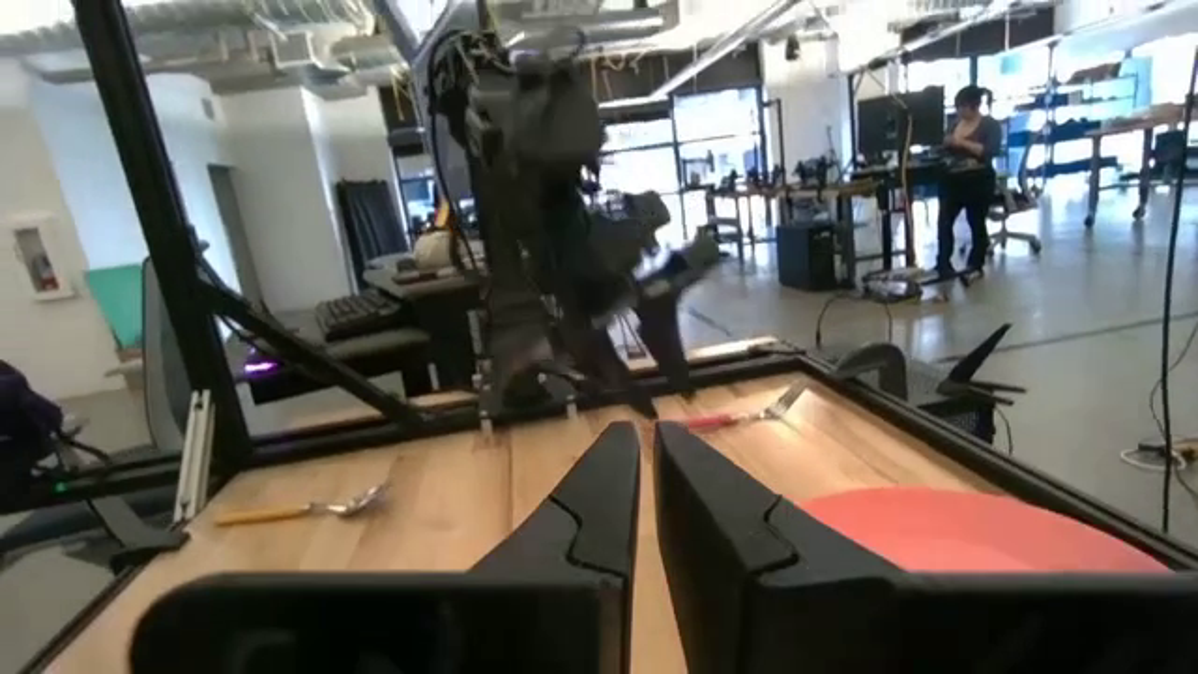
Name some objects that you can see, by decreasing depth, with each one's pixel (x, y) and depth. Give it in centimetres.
black computer monitor: [882, 122], 378.9 cm
black keyboard: [349, 317], 113.8 cm
spoon with wooden handle: [358, 504], 59.7 cm
red plate: [910, 528], 43.7 cm

